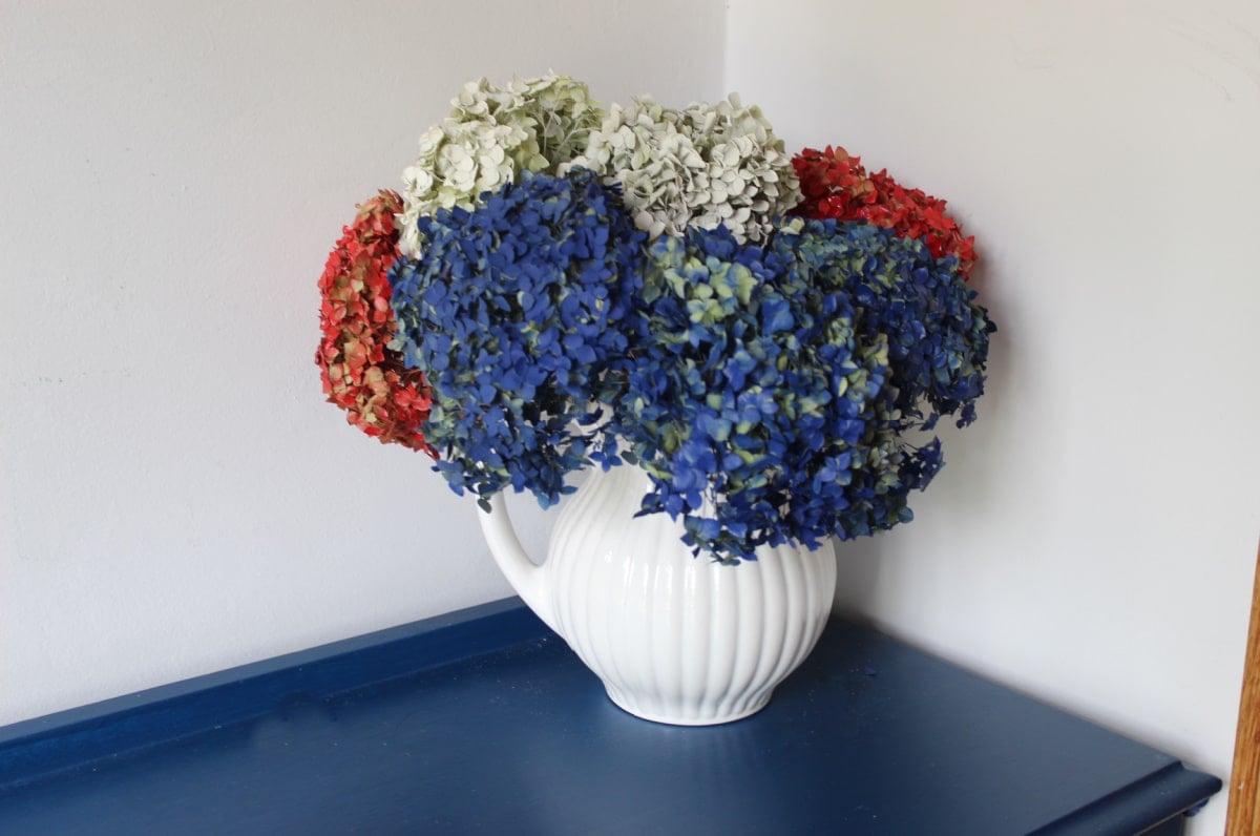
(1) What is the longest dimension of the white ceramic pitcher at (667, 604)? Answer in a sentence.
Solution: The estimate for the length of the white ceramic pitcher at (667, 604) is 245 mm.
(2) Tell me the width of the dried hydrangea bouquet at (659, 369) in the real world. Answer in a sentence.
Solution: In reality, the dried hydrangea bouquet at (659, 369) is 383 mm wide.
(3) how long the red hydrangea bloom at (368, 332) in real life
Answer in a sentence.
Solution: The longest measurement of the red hydrangea bloom at (368, 332) is around 160 mm.
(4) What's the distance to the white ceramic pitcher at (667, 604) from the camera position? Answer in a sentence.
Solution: The camera sees the white ceramic pitcher at (667, 604) at a depth of 1217 mm.
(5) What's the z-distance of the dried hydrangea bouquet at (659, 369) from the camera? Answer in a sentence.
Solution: The picture puts the dried hydrangea bouquet at (659, 369) at a depth of 1076 mm.
